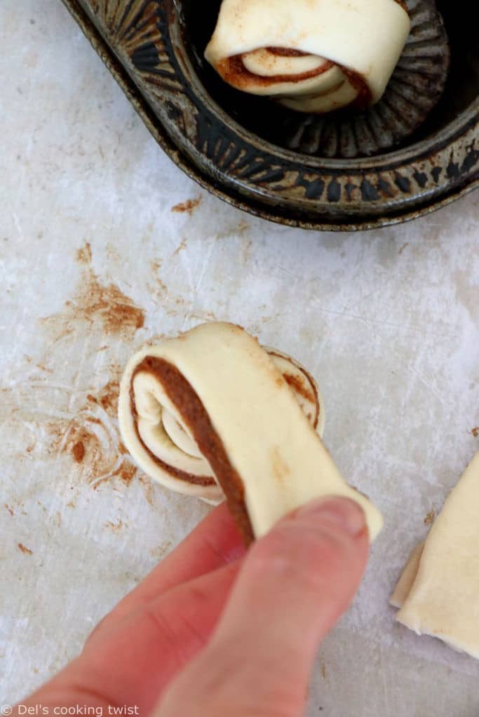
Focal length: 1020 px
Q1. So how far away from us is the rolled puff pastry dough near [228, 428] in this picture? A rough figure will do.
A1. 20 centimeters.

